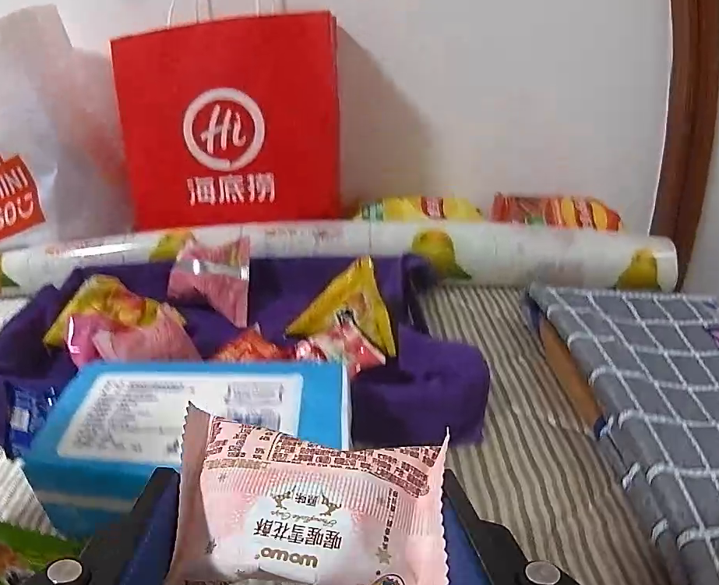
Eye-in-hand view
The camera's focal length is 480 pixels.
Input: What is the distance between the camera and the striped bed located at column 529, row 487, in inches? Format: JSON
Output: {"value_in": 9.7}
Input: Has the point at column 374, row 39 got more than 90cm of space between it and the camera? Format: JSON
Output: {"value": false}
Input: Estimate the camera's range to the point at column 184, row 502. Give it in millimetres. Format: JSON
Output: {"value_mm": 96}
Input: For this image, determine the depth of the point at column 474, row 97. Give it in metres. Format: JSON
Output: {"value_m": 0.552}
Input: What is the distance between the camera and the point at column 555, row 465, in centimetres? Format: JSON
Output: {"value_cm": 26.0}
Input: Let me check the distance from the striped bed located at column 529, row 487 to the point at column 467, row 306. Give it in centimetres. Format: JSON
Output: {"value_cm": 22.5}
